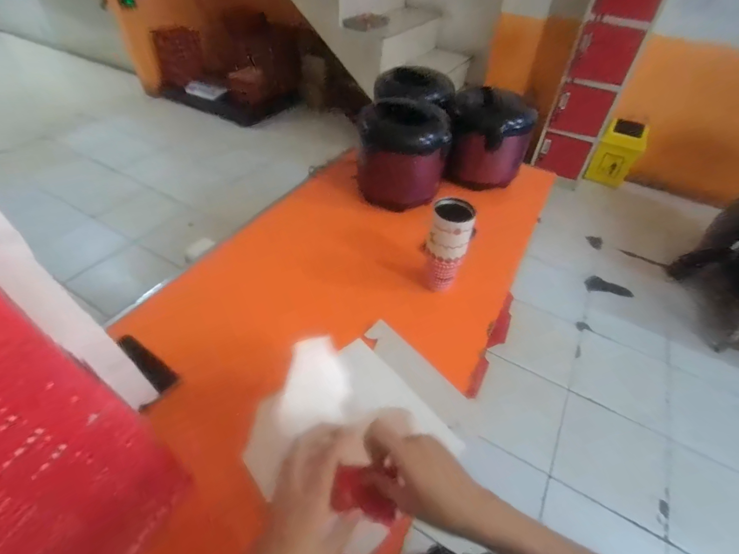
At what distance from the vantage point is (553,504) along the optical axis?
1.321 m

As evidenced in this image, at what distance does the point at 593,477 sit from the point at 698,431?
472 mm

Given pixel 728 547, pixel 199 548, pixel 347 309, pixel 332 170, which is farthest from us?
pixel 728 547

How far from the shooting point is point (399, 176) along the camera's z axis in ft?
3.471

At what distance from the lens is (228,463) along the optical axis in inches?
28.08

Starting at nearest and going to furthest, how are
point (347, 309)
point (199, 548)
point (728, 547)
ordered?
point (199, 548) < point (347, 309) < point (728, 547)

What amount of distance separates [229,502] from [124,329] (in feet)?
1.225

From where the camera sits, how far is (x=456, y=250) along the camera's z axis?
753 mm

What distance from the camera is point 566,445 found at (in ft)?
4.988

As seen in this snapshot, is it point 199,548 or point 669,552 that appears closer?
point 199,548

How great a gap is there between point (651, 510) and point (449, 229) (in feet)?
4.691

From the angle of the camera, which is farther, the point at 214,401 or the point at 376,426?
the point at 214,401

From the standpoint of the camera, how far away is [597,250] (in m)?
2.139

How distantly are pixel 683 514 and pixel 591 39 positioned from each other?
2.465 metres

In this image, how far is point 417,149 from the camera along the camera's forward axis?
3.261 ft

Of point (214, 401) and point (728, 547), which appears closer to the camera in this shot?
point (214, 401)

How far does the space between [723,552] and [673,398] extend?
0.522m

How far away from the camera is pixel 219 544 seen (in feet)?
1.866

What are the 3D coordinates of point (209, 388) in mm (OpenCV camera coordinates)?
(-305, 214, 736)

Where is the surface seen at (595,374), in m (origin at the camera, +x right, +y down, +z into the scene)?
(1.010, 0.431, 1.618)

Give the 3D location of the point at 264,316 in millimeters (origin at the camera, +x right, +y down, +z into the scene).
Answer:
(-218, 82, 795)

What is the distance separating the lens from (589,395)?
1558mm

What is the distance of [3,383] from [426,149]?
0.921 metres
